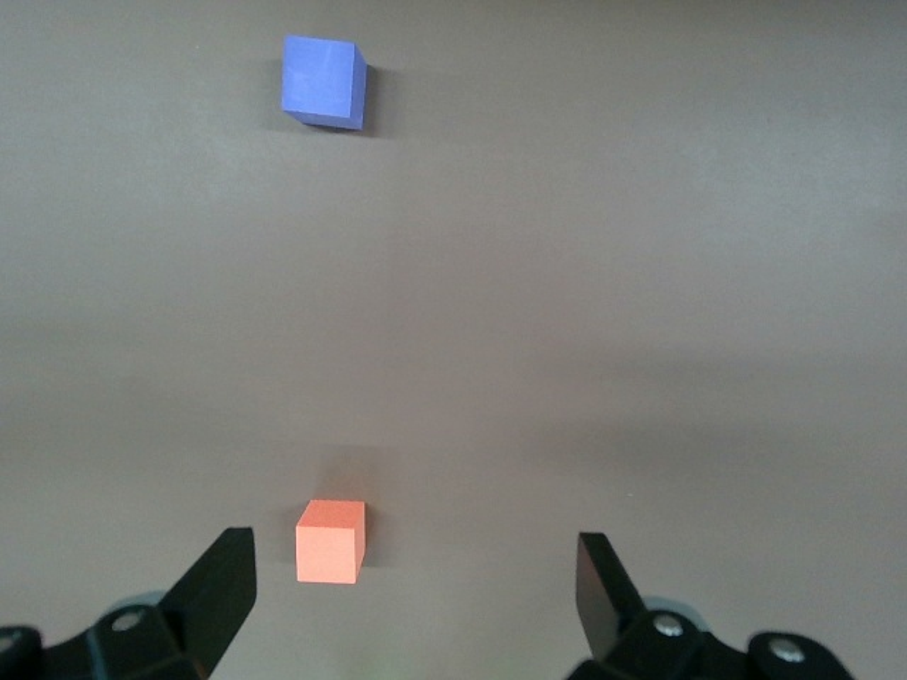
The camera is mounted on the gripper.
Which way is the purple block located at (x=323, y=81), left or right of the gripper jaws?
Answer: left
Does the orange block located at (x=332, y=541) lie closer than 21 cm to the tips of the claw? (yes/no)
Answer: No
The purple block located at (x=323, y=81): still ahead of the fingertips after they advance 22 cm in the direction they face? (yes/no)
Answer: Yes
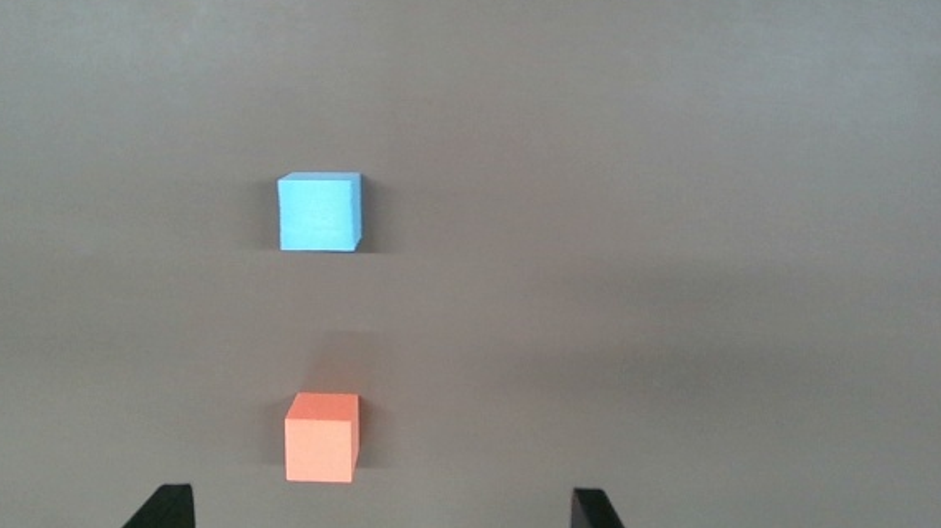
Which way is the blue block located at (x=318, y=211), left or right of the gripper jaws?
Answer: left
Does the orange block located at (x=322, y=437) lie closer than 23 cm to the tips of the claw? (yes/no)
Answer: No
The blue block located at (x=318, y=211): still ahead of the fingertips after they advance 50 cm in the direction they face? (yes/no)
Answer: No
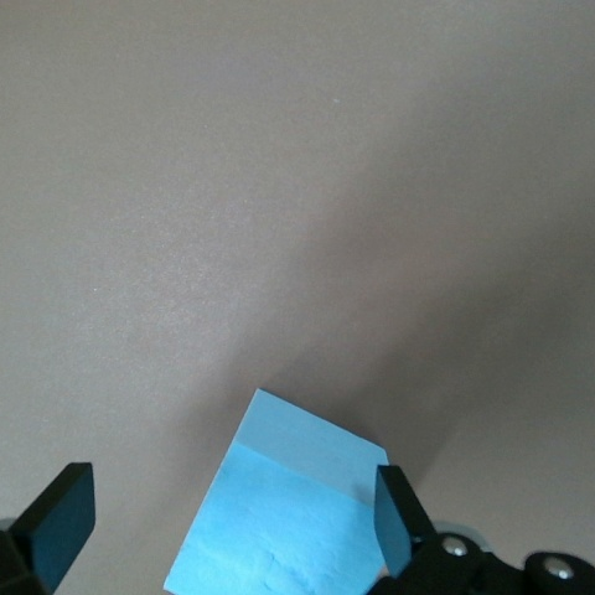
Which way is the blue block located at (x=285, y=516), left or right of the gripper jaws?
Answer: right
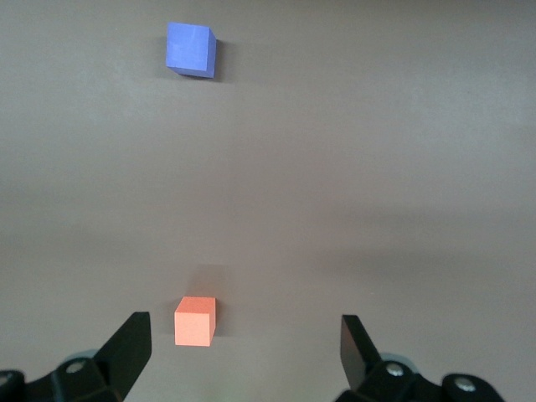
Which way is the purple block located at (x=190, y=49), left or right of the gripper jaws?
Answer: left
